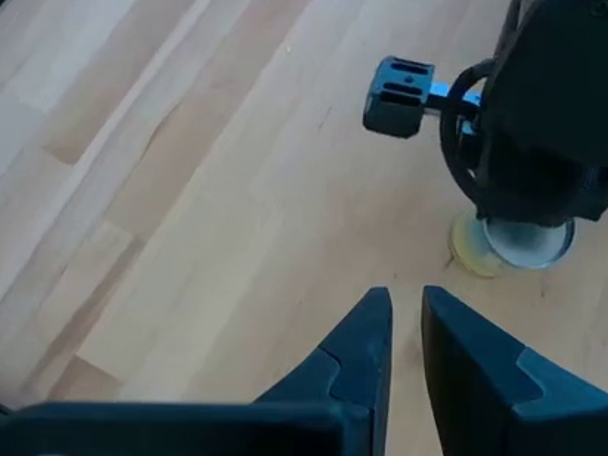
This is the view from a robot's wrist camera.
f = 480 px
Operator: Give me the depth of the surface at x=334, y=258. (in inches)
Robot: I'd say 16.7 inches.
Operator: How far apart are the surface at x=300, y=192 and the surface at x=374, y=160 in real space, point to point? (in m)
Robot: The distance is about 0.075 meters.
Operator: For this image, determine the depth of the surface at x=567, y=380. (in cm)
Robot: Its depth is about 6.1 centimeters.
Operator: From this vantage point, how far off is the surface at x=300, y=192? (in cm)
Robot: Depth: 43.5 centimeters.
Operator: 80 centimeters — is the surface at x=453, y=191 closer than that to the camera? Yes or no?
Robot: yes
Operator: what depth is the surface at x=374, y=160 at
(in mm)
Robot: The surface at x=374, y=160 sits about 439 millimeters away.
